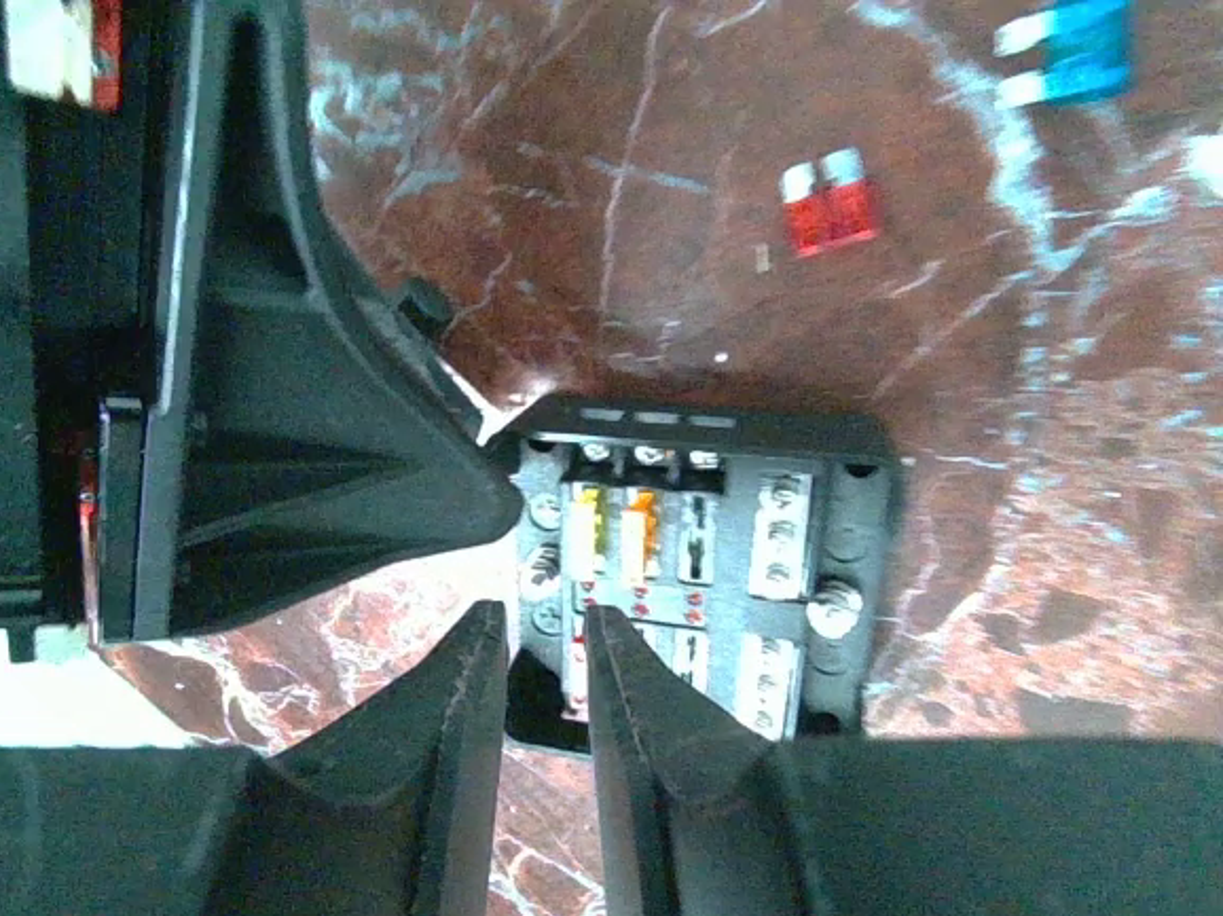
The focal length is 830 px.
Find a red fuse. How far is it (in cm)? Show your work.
Location: (849, 189)
Endpoints: (841, 151), (854, 241)
Span in the image = sqrt((854 - 841)^2 + (241 - 151)^2) = 91 px
Physical span: about 1.8 cm
Distance = focal length * physical span / span in the image = 830 * 1.8 / 91 = 16.4 cm
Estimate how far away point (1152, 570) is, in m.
0.18
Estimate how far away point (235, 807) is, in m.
0.04
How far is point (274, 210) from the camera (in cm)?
10.4
